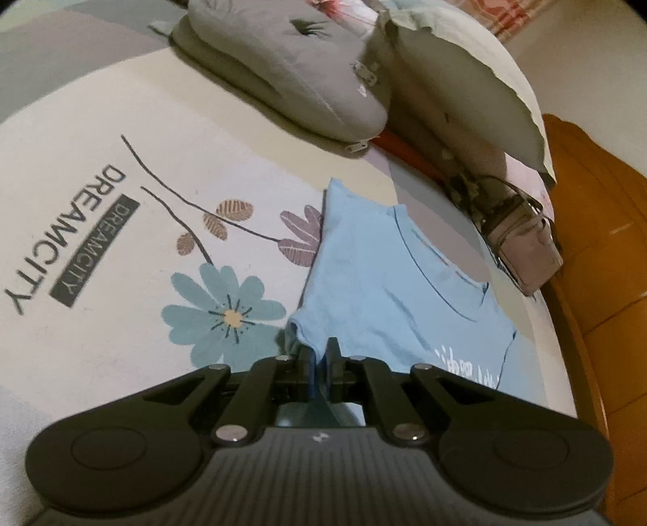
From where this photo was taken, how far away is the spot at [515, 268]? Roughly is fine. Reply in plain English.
Approximately 57 centimetres.
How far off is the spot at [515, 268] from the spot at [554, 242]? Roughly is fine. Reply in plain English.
~12 centimetres
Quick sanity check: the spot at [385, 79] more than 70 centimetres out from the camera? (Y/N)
N
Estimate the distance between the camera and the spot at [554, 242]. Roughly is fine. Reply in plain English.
Roughly 54 centimetres from the viewpoint.
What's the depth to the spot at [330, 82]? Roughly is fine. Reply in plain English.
It's about 28 centimetres away.
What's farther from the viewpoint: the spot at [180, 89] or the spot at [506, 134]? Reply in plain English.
The spot at [506, 134] is deeper.
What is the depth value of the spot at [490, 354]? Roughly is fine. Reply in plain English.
30 centimetres from the camera.
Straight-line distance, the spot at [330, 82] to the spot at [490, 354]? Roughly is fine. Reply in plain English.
Looks like 35 centimetres.
